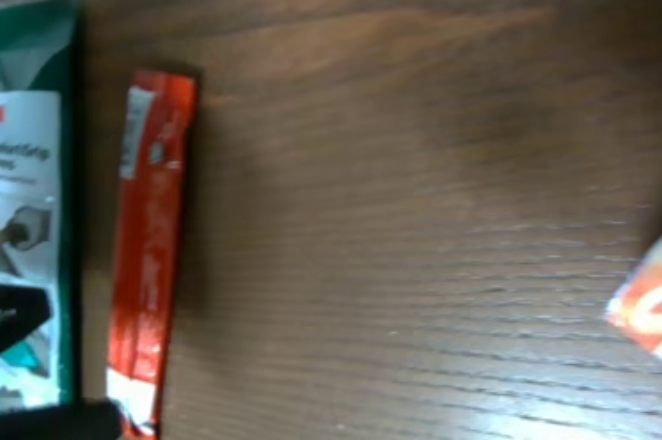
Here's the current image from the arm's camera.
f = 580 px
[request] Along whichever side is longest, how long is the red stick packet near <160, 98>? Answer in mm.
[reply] Around 155 mm.
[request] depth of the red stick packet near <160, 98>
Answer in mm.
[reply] Around 214 mm.
